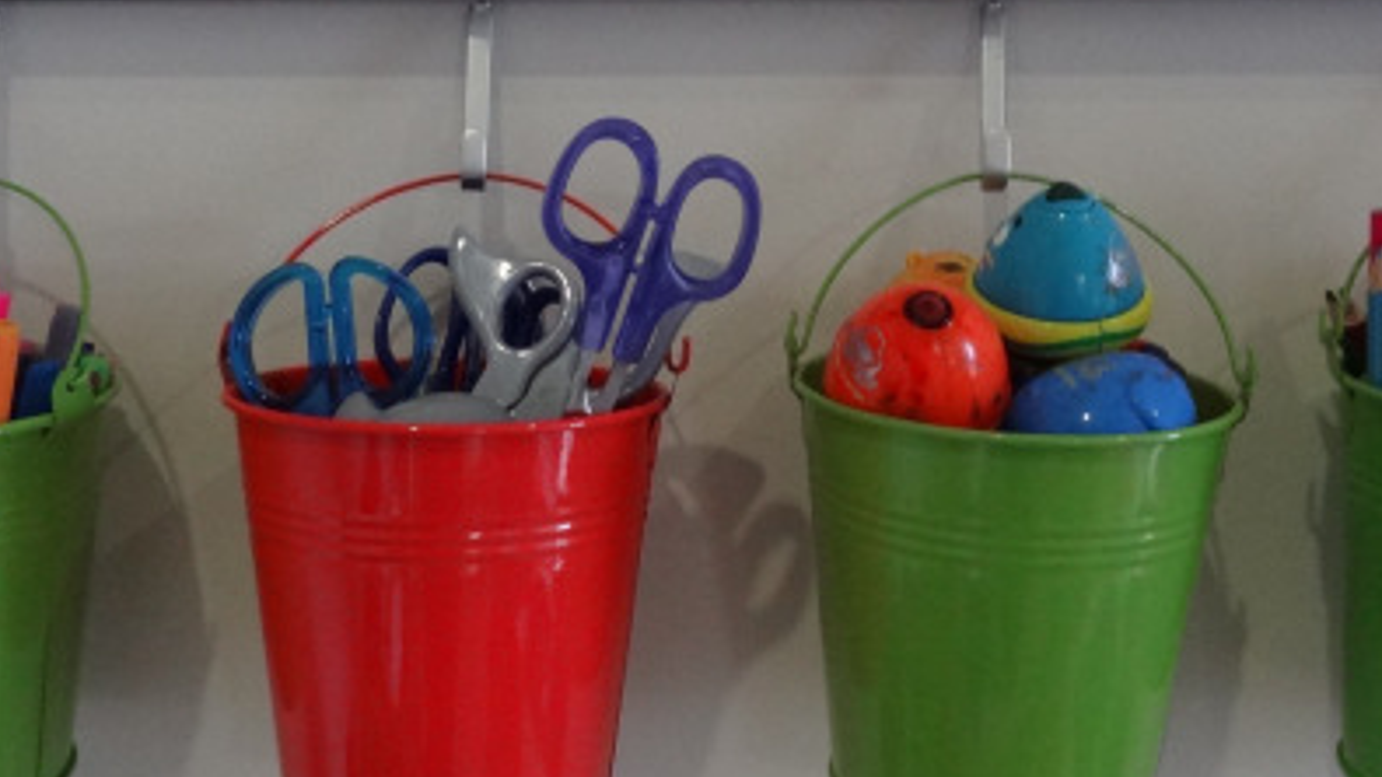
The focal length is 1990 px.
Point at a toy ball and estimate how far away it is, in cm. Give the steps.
Location: (1103, 397)
Edges: (1009, 407), (1187, 390)
Size in pixels = √((1187 − 1009)² + (407 − 390)²) = 179 px
True size ≈ 4.8 cm
Depth = focal length × true size ÷ size in pixels = 1990 × 4.8 ÷ 179 = 53.4 cm
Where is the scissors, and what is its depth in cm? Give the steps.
Location: (642, 260)
Edges: (607, 411), (656, 145)
Size in pixels = √((656 − 607)² + (411 − 145)²) = 270 px
True size ≈ 7.6 cm
Depth = focal length × true size ÷ size in pixels = 1990 × 7.6 ÷ 270 = 56.0 cm
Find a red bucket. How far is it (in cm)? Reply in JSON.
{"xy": [442, 617], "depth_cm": 53.5}
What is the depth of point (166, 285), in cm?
63.2
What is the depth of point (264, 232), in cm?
63.0
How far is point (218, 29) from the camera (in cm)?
62.4
